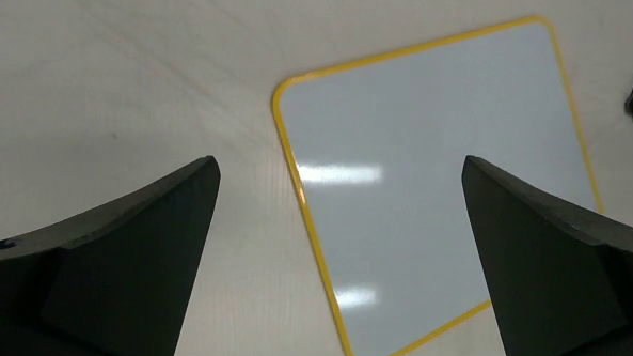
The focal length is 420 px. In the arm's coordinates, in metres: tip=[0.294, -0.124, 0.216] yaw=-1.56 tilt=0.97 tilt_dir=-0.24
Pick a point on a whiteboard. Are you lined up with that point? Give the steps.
Whiteboard: pixel (378, 132)
Spot straight below the gripper: (253, 148)
Gap right in the image: about 0.118 m
Gap up in the image: about 0.014 m
Image right, in the arm's axes = (cos(yaw), sin(yaw)) = (cos(-1.56), sin(-1.56)) = (0.011, -1.000)
Image up, in the arm's axes = (-sin(yaw), cos(yaw)) = (1.000, 0.011)
Move = gap right * image right + gap up * image up = 0.118 * (0.011, -1.000) + 0.014 * (1.000, 0.011) = (0.015, -0.118) m
Target = tip + move = (0.294, -0.124) + (0.015, -0.118) = (0.309, -0.242) m
Distance to move = sqrt(0.015^2 + (-0.118)^2) = 0.119 m
Lined up (within 0.02 m)? 0.119 >= 0.02, so no
